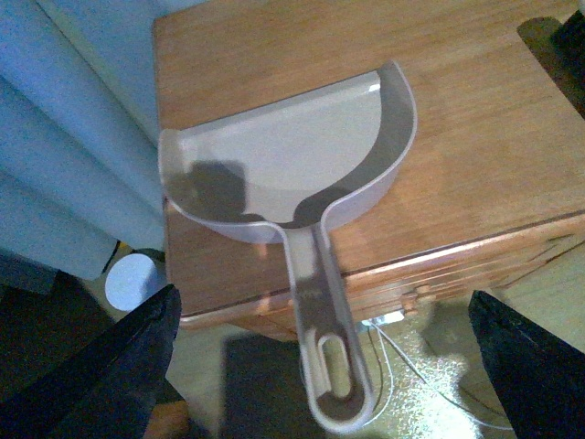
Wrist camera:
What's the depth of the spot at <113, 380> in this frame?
7.0 cm
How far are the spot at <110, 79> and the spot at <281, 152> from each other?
33.2 cm
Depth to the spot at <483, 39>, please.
34.8 cm
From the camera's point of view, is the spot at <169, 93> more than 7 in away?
yes
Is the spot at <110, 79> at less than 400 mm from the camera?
no
